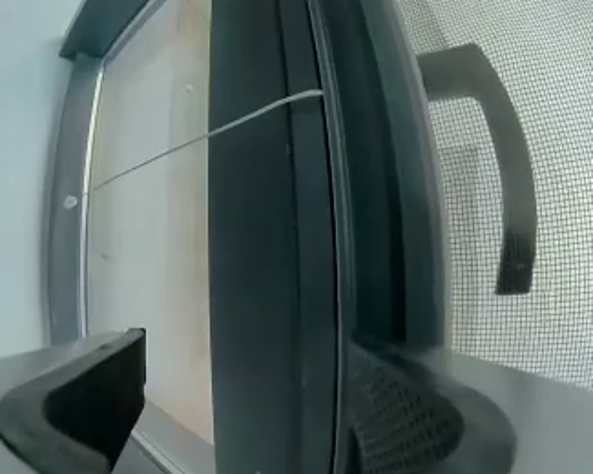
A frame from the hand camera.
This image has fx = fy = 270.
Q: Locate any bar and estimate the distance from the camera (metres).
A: 270,188, 0.136m
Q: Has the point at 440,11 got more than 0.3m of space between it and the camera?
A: Nope
